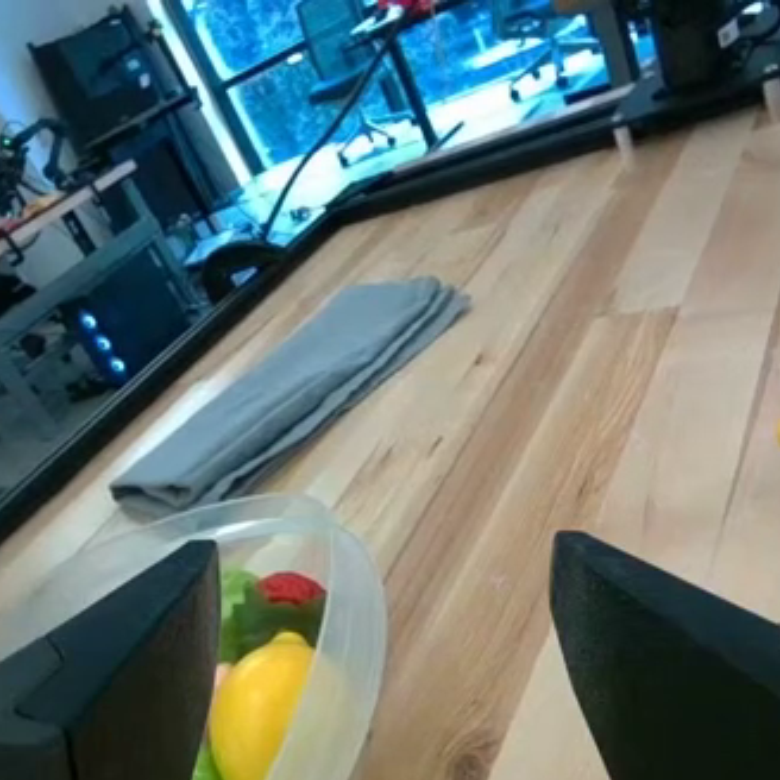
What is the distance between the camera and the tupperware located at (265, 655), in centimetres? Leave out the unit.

23.9

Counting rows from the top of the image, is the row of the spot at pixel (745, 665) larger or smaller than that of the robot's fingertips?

larger

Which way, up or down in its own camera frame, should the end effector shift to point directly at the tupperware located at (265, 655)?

down

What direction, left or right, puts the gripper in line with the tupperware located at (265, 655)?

left

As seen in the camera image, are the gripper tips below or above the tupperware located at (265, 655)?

above

